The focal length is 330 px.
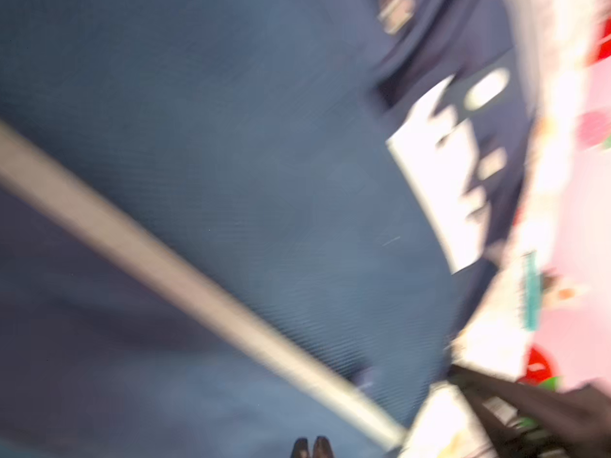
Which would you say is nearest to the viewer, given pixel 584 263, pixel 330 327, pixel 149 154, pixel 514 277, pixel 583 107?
pixel 149 154

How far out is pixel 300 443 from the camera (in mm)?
85

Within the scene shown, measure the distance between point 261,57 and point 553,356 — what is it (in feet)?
2.458

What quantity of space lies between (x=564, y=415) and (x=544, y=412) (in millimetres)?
13

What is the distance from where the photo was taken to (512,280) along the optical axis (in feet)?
1.626

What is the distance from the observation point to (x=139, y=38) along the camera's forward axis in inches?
3.38

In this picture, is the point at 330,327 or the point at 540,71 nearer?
the point at 330,327

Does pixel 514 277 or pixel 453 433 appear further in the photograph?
pixel 514 277

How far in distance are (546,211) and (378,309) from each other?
0.560 meters

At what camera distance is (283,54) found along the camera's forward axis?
0.106 metres

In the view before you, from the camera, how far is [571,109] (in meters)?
0.567

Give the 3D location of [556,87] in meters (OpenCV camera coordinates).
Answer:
(0.378, -0.195, 0.507)

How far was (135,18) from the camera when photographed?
0.085 meters

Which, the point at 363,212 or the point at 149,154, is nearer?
the point at 149,154

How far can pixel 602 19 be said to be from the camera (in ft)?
2.066

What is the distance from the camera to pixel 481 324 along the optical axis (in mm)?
438

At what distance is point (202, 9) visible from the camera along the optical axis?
0.305 ft

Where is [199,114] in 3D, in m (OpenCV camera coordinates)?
(-0.030, -0.029, 0.095)

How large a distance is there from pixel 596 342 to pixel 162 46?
0.760 metres

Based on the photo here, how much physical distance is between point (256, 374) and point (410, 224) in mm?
94

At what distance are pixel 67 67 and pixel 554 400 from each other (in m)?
0.280

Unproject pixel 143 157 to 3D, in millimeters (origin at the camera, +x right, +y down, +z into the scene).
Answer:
(-43, -17, 89)

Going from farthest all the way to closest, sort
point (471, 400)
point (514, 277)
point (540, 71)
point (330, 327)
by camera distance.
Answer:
point (514, 277)
point (540, 71)
point (471, 400)
point (330, 327)
